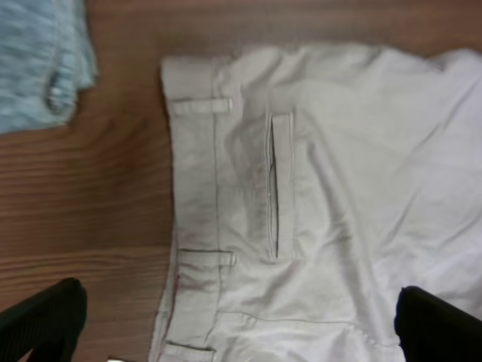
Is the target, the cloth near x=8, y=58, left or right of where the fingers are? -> Left
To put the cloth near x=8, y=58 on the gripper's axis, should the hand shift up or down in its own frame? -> Up
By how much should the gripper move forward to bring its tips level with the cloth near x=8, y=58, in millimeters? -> 180 mm
